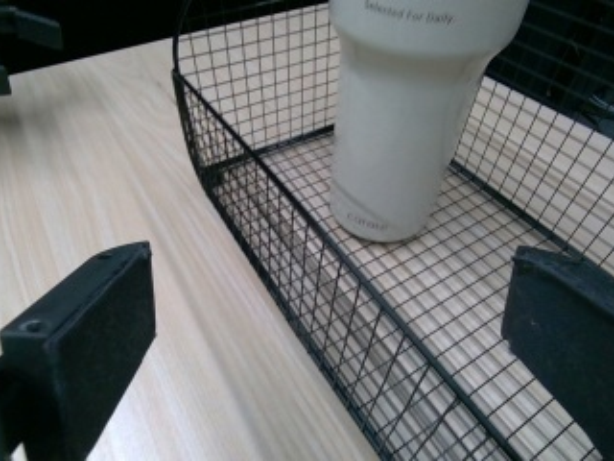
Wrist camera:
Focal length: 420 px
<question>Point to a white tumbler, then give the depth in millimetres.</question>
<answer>(403, 106), 224 millimeters</answer>
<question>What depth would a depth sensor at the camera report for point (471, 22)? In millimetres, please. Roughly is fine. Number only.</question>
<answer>185</answer>
